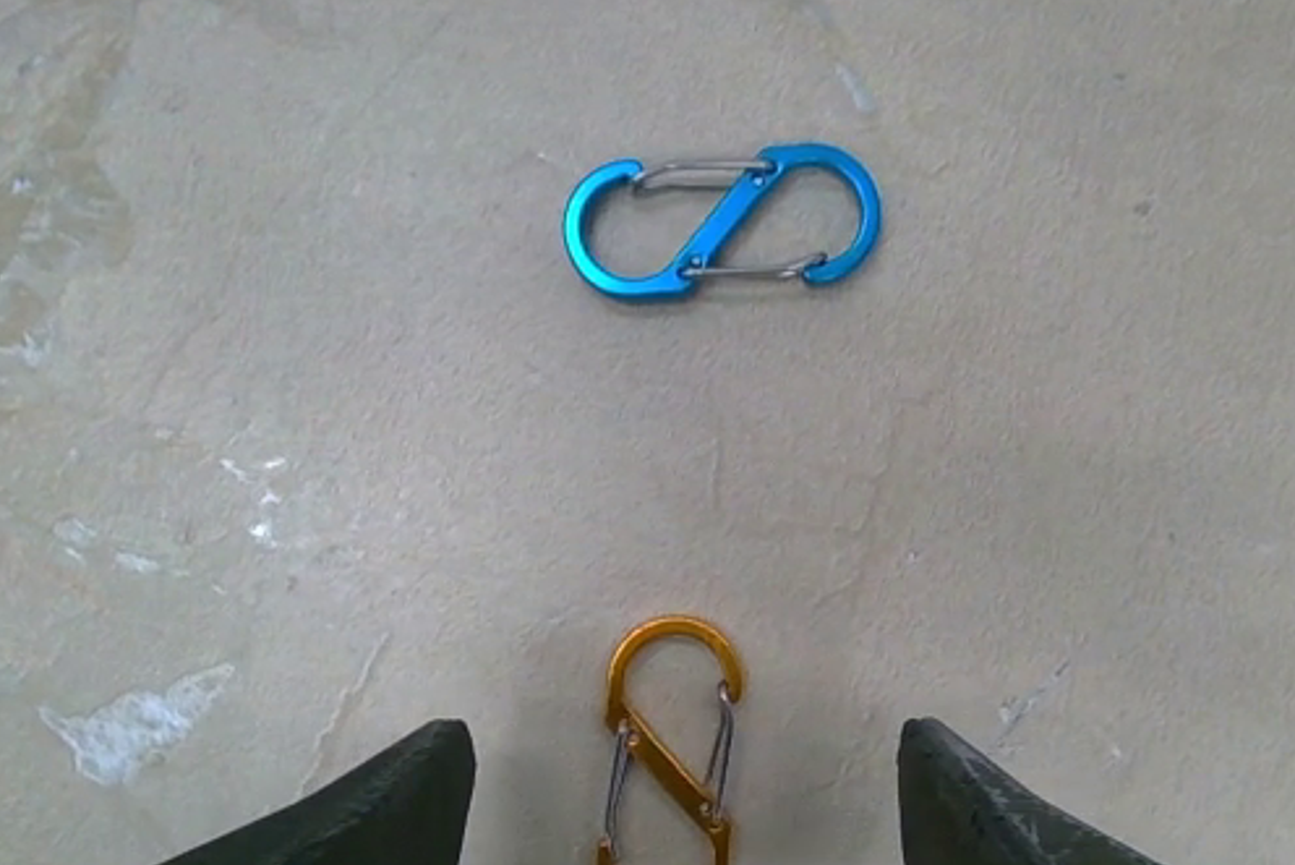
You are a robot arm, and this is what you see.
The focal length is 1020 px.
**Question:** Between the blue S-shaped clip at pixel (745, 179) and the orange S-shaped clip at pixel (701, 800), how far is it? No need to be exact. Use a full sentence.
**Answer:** Taking depth into account, the orange S-shaped clip at pixel (701, 800) and the blue S-shaped clip at pixel (745, 179) are 10 cm apart.

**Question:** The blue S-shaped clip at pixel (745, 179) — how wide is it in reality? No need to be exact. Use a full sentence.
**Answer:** From the image, the width of the blue S-shaped clip at pixel (745, 179) is estimated at 2 cm.

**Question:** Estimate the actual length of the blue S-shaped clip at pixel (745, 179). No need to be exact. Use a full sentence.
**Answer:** Measured end to end, the blue S-shaped clip at pixel (745, 179) is approximately 5 cm.

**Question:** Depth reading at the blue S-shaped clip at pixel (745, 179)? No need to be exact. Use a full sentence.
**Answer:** The z-distance from the camera to the blue S-shaped clip at pixel (745, 179) is 16 cm.

